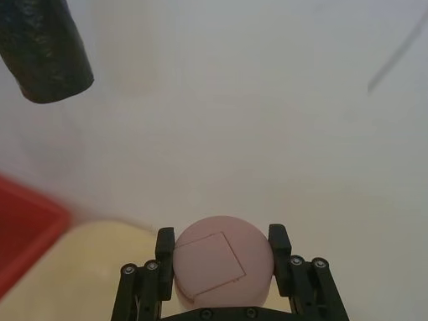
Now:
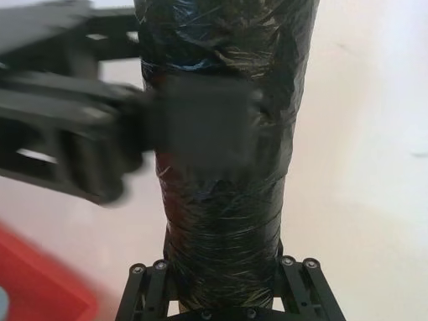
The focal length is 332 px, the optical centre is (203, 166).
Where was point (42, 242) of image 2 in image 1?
[12, 171]
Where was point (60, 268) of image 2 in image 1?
[31, 192]
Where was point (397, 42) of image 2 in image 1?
out of view
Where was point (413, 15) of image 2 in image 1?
out of view
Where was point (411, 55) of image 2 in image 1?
out of view
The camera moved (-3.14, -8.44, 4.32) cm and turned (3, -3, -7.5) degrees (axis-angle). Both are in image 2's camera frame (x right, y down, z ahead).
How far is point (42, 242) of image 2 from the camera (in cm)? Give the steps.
In image 1: (12, 171)
Lens distortion: small
Corrected for the turn = (12, 171) rotated by (-3, 3, 7.5) degrees = (34, 165)
Shift in y = 165 − 242 = -77 px
Pixels from centre = 165 − 166 = -1 px
Depth = (focal length × move down − pixels from centre × move ahead) ÷ shift = (332 × (-8.44) − (-1) × 4.32) ÷ (-77) = (-2802.08 − (-4.32)) ÷ (-77) = -2797.76 ÷ (-77) = 36.3 cm
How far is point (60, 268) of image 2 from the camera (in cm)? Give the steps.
In image 1: (31, 192)
Lens distortion: small
Corrected for the turn = (31, 192) rotated by (-3, 3, 7.5) degrees = (49, 188)
Shift in y = 188 − 268 = -80 px
Pixels from centre = 188 − 166 = 22 px
Depth = (focal length × move down − pixels from centre × move ahead) ÷ shift = (332 × (-8.44) − 22 × 4.32) ÷ (-80) = (-2802.08 − 95.04) ÷ (-80) = -2897.12 ÷ (-80) = 36.2 cm
